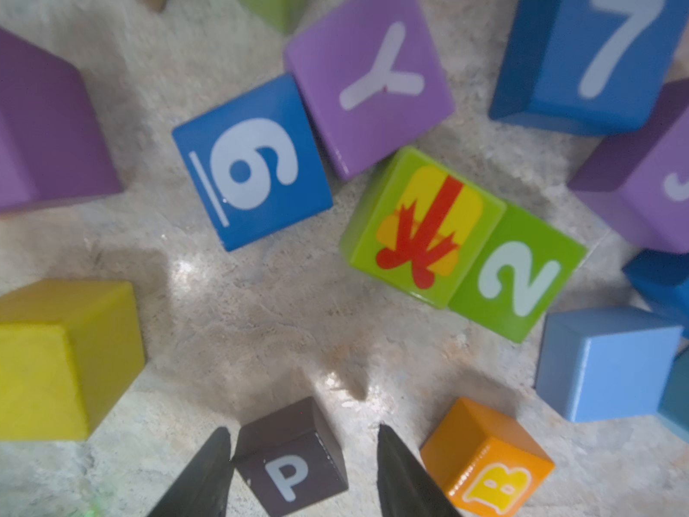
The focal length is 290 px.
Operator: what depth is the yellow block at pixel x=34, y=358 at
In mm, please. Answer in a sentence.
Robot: The yellow block at pixel x=34, y=358 appears at a camera distance of 53 mm.
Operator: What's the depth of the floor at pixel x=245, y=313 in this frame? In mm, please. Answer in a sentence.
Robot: From the lens, the floor at pixel x=245, y=313 is about 87 mm away.
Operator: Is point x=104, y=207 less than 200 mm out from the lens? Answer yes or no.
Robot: yes
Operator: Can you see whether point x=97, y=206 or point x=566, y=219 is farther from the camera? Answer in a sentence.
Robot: Of the two, point x=97, y=206 and point x=566, y=219, the farther is point x=566, y=219.
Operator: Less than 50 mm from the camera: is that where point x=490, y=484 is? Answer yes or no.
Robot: no
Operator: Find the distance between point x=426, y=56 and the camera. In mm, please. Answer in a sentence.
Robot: Point x=426, y=56 lies at roughly 66 mm from the camera.
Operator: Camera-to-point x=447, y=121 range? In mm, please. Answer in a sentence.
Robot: The camera sees point x=447, y=121 at a depth of 84 mm.
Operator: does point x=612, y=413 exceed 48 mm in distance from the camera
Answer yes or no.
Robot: yes
